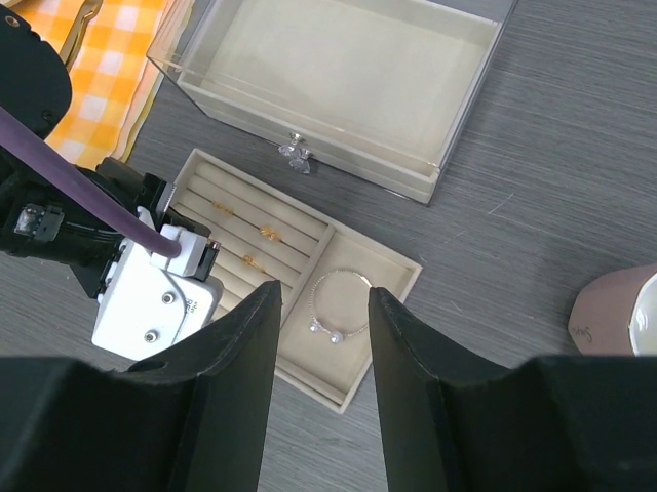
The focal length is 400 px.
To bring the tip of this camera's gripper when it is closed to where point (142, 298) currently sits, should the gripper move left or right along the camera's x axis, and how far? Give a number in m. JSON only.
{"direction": "left", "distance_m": 0.083}

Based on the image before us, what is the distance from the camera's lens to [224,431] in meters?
0.073

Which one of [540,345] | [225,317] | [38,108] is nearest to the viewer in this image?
[225,317]

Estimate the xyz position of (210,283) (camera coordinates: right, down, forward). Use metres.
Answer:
(-0.057, 0.018, 0.193)

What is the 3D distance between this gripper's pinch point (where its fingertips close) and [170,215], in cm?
12.5

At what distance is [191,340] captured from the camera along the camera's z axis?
3.60 inches

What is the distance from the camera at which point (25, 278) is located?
15.84 inches

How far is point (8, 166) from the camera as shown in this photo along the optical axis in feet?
0.540

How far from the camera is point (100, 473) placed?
1.60 inches

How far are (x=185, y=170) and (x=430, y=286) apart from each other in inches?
9.42

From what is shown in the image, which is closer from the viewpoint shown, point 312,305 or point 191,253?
point 191,253

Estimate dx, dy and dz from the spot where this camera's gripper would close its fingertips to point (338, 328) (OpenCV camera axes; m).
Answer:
(0.010, 0.054, 0.198)

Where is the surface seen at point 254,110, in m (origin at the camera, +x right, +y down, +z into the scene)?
(-0.060, -0.107, 0.317)

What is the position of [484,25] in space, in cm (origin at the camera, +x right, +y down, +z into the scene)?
(11.2, -16.0, 28.9)

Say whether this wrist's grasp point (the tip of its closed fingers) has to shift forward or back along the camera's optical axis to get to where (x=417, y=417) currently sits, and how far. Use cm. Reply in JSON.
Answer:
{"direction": "back", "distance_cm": 8.1}

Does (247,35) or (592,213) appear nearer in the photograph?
(592,213)

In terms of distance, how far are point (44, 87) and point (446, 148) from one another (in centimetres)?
22.2

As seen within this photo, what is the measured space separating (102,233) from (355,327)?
0.208 metres

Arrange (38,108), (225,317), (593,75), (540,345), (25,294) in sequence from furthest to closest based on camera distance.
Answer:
(25,294), (593,75), (540,345), (38,108), (225,317)

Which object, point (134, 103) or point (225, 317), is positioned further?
point (134, 103)

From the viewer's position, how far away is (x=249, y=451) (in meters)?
0.097

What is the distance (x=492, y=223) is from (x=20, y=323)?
0.460 metres

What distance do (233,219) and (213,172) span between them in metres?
0.050

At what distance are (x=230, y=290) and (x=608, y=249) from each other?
0.316 metres

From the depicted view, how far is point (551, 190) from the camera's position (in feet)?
1.105

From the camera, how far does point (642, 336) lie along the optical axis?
0.213 m

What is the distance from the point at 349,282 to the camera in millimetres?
349
